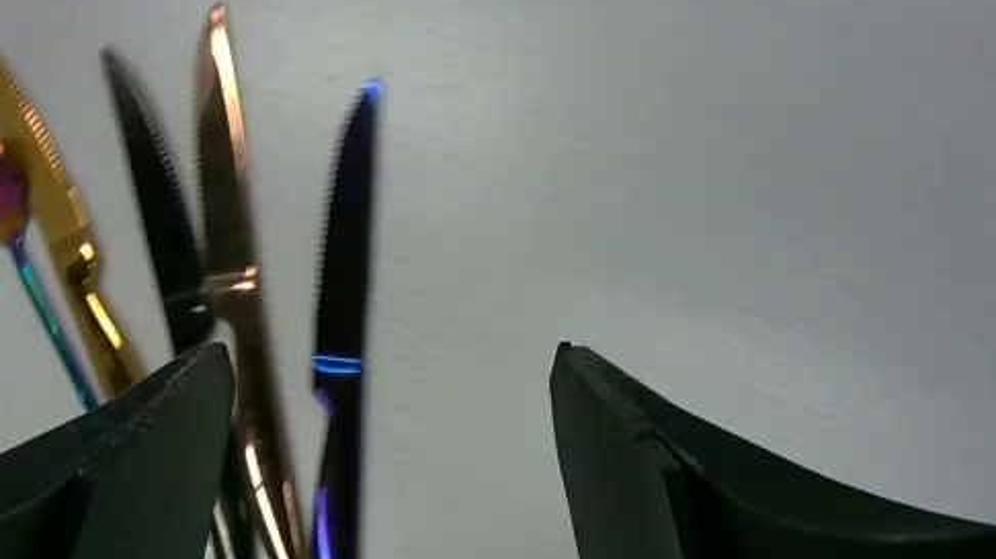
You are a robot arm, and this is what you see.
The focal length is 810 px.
What's the depth to the dark knife located at x=345, y=256? Report lengths in millimeters.
Answer: 304 millimetres
In which direction and by how much should the end effector translate sideways to align with the dark knife located at x=345, y=256? Report lengths in millimeters.
Answer: 16 millimetres to the left
Camera distance of the gold knife located at x=58, y=209? Report lengths in millimeters.
Answer: 328 millimetres
